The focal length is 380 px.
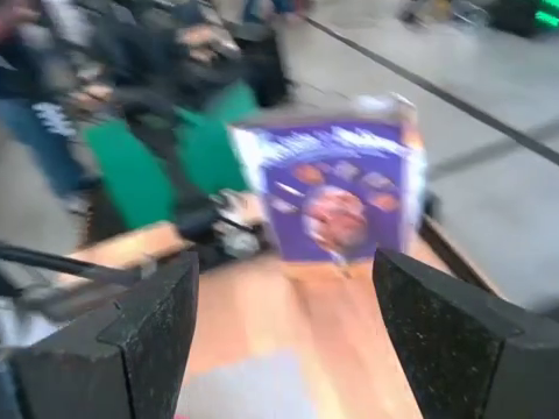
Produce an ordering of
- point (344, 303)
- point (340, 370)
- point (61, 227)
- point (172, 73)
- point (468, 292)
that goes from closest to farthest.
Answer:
point (468, 292), point (172, 73), point (340, 370), point (344, 303), point (61, 227)

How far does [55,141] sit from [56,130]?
0.977 feet

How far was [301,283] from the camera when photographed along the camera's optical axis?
0.657m

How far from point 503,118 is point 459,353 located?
267.7cm

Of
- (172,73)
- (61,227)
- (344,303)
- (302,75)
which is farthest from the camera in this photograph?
(302,75)

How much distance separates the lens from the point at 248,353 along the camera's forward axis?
1.883ft

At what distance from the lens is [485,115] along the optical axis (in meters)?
2.395

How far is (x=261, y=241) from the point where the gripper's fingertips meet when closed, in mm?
620

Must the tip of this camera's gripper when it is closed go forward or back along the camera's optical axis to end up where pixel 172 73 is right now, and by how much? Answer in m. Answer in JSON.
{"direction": "forward", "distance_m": 0.363}

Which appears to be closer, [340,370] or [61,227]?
[340,370]

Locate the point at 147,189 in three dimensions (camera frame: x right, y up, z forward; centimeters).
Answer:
(-70.1, 10.8, 193.2)

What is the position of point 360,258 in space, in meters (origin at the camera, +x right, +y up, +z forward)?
(0.127, -0.079, 0.614)

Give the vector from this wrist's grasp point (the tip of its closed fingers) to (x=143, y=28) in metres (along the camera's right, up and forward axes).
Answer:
(-0.174, 0.250, 0.354)

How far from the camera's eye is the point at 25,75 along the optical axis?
1.779 meters

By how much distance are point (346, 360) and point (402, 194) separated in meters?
0.243

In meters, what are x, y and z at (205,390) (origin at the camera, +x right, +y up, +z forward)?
(-0.109, -0.265, 0.541)

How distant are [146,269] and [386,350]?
444 millimetres

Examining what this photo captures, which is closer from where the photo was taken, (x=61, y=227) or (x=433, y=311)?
(x=433, y=311)

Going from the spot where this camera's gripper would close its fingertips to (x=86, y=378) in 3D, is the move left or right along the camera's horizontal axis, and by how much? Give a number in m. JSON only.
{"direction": "left", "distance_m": 0.024}

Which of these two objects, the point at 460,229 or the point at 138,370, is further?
the point at 460,229

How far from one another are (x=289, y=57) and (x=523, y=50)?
6.286ft

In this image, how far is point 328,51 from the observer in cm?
363.9

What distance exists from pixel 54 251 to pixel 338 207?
7.455 ft

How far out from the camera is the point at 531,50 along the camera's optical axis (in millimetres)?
2899

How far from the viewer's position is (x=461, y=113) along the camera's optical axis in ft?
8.083

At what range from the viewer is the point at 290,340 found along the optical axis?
0.579 meters

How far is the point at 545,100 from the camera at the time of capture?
2.398 m
